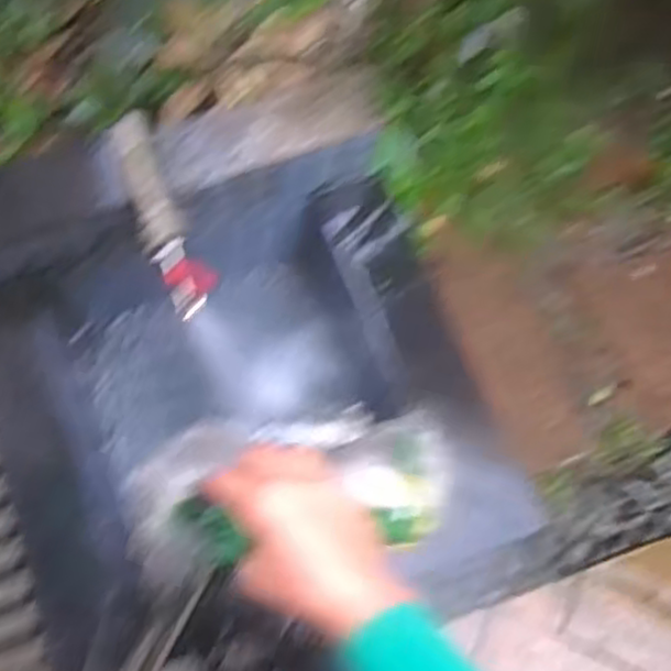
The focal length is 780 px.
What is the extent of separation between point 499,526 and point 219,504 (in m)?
0.879

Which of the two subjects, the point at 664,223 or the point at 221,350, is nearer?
the point at 221,350

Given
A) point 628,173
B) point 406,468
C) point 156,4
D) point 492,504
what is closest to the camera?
point 406,468

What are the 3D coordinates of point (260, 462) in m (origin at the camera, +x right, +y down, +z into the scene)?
(-0.049, 0.081, 0.498)

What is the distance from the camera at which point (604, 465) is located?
4.407 feet

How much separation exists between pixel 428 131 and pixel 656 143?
0.408 meters

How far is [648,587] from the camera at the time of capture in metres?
1.293

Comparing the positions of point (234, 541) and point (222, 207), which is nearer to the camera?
point (234, 541)

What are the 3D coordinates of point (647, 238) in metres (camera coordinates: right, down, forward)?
(0.543, -0.173, 1.433)

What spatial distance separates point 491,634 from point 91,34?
4.040 feet

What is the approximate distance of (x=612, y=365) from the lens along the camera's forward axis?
4.632ft

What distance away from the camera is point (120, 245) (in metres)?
1.016

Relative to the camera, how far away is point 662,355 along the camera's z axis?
141.9 centimetres

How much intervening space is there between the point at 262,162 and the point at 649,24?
93.3 centimetres

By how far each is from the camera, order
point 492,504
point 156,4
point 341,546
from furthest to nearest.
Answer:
point 492,504 > point 156,4 > point 341,546

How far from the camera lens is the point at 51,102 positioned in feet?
4.362

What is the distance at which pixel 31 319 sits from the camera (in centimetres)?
105.3

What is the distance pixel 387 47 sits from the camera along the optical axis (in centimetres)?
146.2

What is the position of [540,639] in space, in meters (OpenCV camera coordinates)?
(0.305, 0.459, 1.235)

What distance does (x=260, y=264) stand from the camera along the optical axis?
1244 millimetres

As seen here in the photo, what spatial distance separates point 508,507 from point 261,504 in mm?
893

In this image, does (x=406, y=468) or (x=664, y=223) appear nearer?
(x=406, y=468)

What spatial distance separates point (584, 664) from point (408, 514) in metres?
0.866
